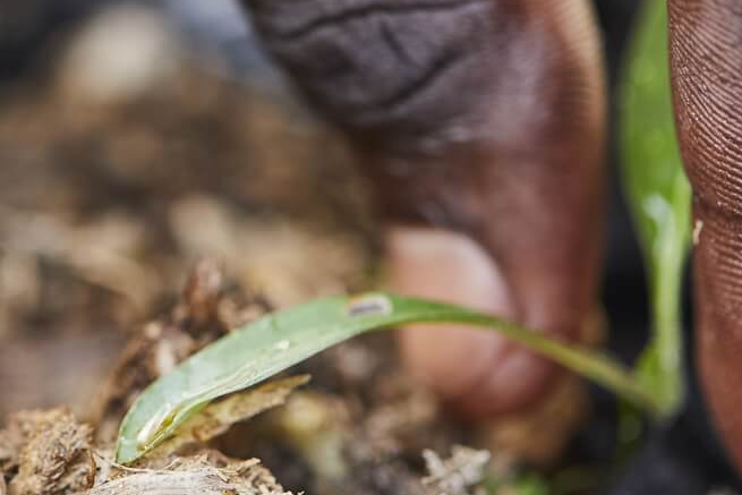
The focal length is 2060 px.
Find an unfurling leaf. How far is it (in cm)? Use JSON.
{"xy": [655, 190], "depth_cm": 16.3}
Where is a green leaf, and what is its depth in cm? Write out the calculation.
Location: (312, 340)
Endpoints: (125, 412), (614, 360)
Apparent span = sqrt((614 - 125)^2 + (412 - 360)^2) = 492 px
Real span: about 3.3 cm
Depth = focal length * real span / apparent span = 2060 * 3.3 / 492 = 13.8 cm
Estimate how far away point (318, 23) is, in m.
0.160
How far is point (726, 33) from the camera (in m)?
0.128
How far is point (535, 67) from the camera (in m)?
0.160
